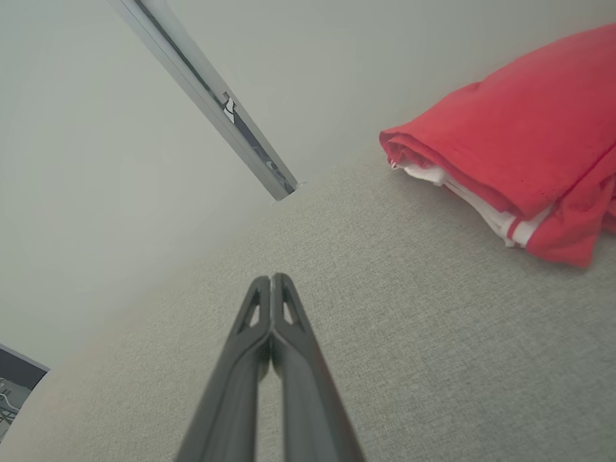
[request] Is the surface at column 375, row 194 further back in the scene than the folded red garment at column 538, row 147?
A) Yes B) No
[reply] A
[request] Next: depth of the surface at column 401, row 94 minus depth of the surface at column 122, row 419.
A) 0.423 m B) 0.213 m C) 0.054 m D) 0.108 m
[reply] A
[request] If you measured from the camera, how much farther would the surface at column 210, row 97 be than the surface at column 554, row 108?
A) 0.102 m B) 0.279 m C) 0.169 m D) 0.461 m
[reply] D
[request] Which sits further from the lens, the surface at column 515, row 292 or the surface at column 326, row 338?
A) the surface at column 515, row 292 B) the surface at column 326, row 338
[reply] B
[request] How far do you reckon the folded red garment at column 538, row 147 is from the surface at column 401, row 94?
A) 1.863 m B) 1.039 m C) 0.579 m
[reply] C
